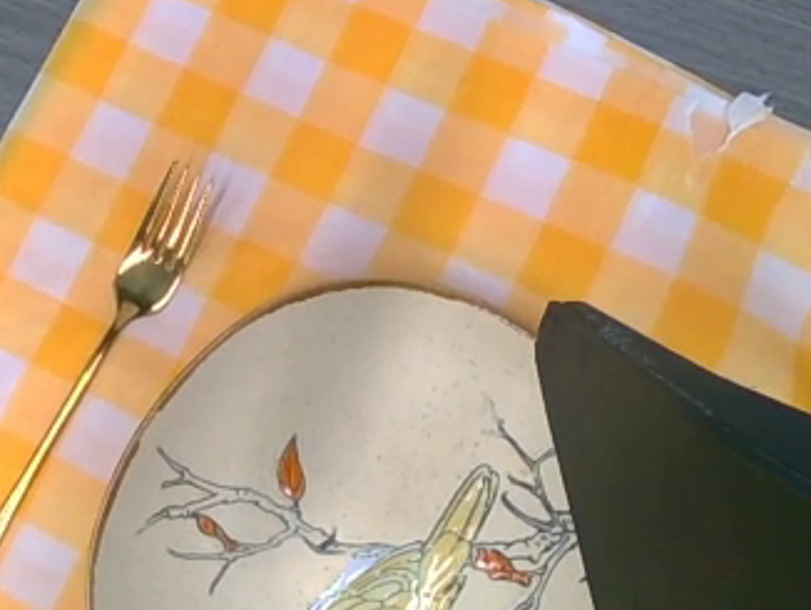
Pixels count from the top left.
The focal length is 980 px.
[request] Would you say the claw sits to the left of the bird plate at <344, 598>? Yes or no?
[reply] Yes
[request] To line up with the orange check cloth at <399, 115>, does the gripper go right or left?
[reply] Right
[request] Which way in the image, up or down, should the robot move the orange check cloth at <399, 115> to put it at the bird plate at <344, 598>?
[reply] Down
